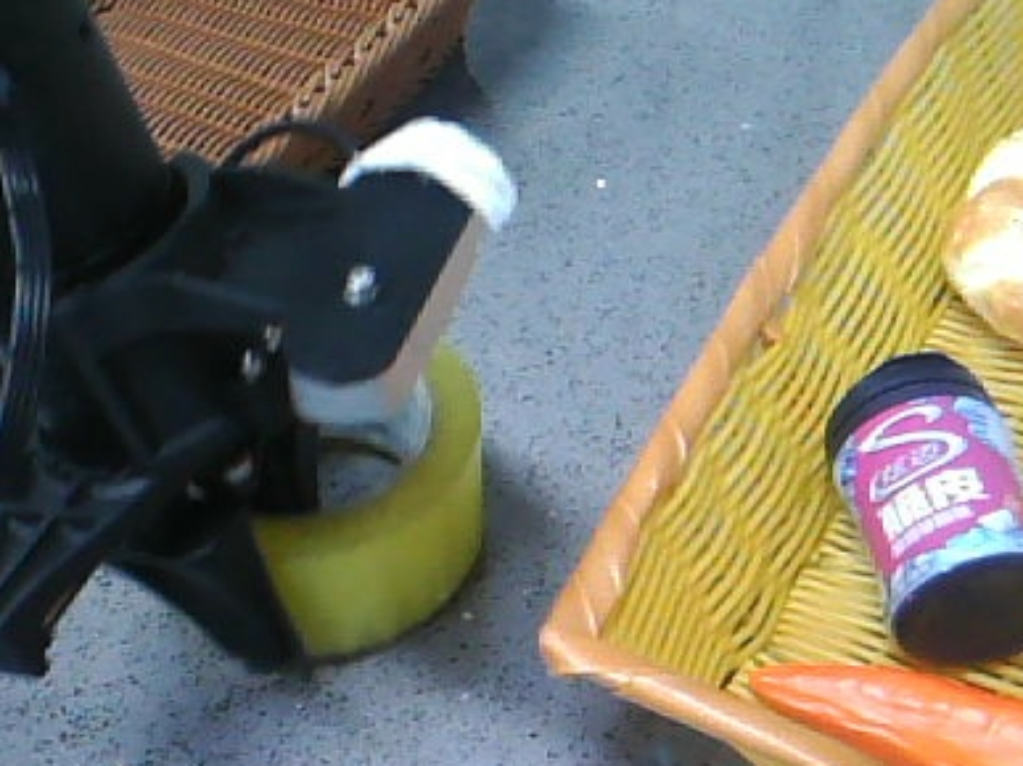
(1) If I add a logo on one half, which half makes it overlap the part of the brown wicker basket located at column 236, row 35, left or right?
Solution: Left.
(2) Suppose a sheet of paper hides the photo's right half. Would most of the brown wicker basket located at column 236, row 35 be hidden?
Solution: No.
